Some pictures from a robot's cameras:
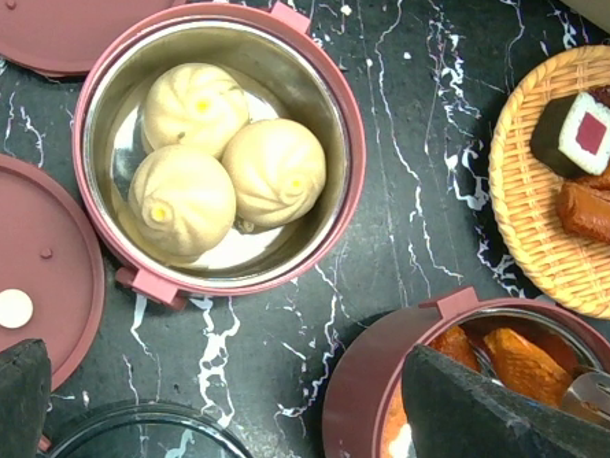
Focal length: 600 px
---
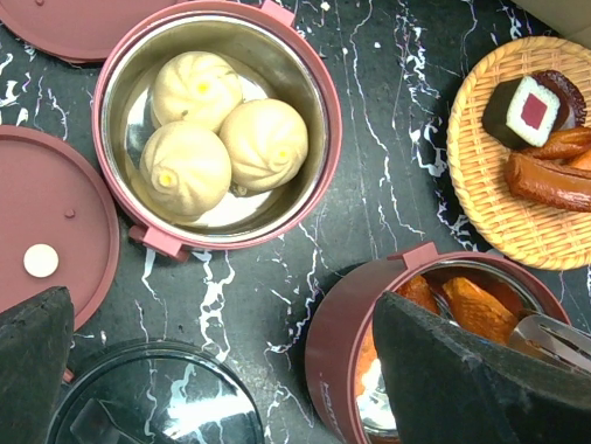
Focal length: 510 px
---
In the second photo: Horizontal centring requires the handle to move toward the right.
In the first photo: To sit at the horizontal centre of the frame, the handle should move right.
